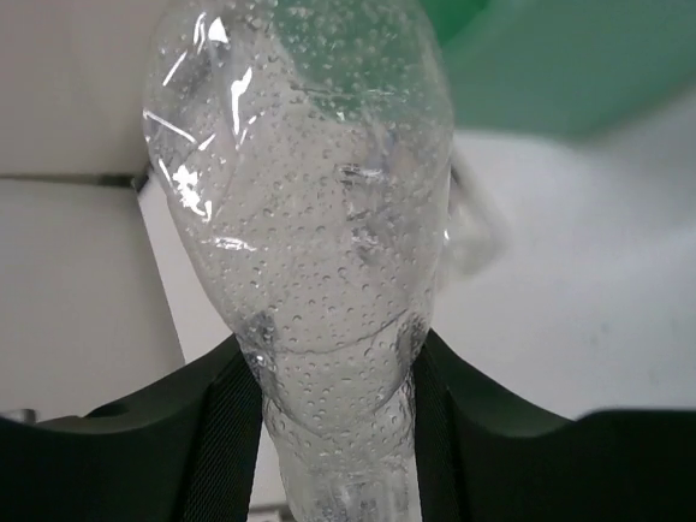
* **range to the bottle located at [307, 217]:** 9.9 cm
* **3D distance between point [345, 402] and the bottle located at [307, 217]:** 4.5 cm
* **distance camera to the bin located at [578, 60]:** 23.4 cm
* **est. distance the bin located at [578, 60] to point [3, 122]:** 88.2 cm
* **point [3, 122] depth value:** 78.1 cm
